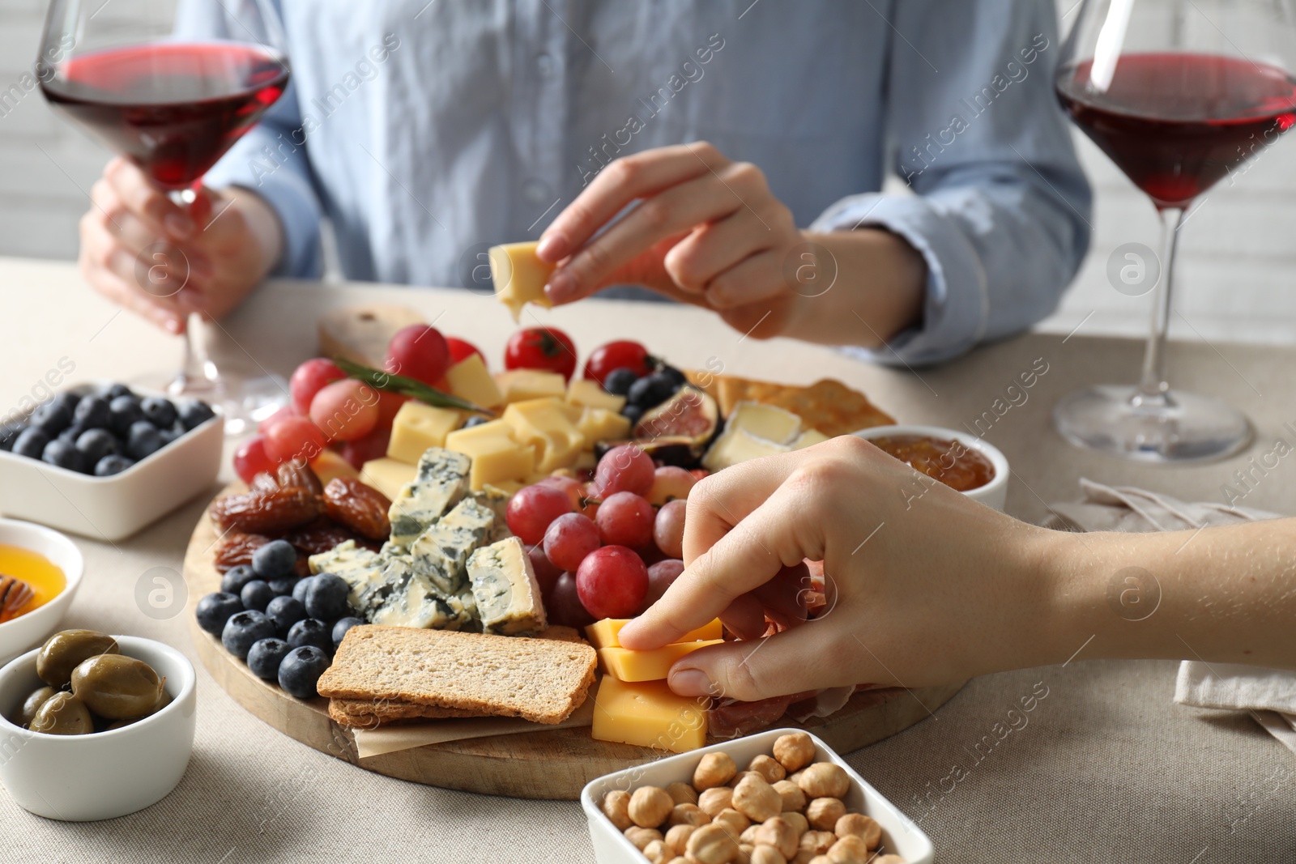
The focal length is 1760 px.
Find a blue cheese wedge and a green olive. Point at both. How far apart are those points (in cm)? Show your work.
Blue cheese wedge: pixel (428, 494), depth ≈ 74.5 cm
Green olive: pixel (117, 687), depth ≈ 62.7 cm
Gap across the image ≈ 11.6 cm
Depth gap = 74.5 - 62.7 = 11.8 cm
Straight-line distance = sqrt(gap across the image^2 + depth gap^2) = sqrt(11.6^2 + 11.8^2) = 16.5 cm
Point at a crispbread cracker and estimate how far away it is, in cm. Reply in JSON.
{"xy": [462, 671], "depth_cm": 65.5}
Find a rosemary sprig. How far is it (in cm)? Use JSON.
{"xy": [406, 388], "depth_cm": 83.1}
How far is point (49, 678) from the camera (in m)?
0.640
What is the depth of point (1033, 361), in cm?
98.7
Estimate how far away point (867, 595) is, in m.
0.621
